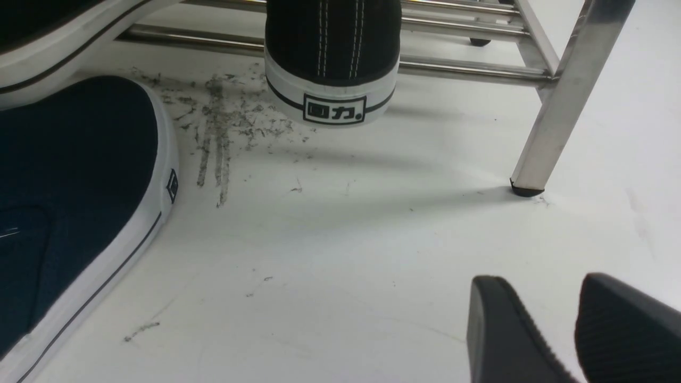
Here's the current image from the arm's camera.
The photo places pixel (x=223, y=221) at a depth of 28.8 cm.
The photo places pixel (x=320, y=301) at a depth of 25.5 cm.
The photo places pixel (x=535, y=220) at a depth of 31.4 cm.
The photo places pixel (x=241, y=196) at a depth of 30.5 cm.
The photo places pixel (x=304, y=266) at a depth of 27.0 cm.
